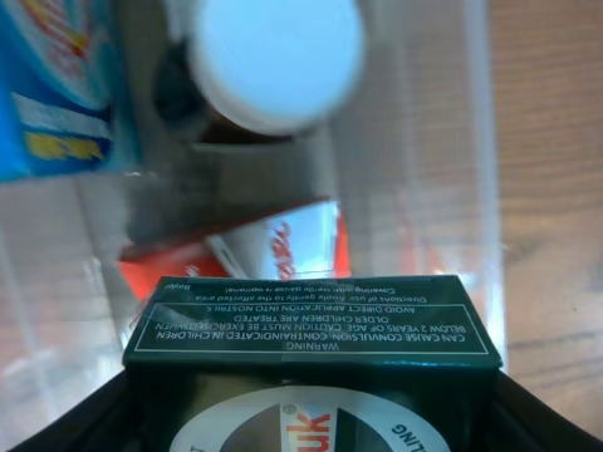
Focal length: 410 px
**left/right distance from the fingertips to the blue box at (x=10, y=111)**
5 centimeters to the left.

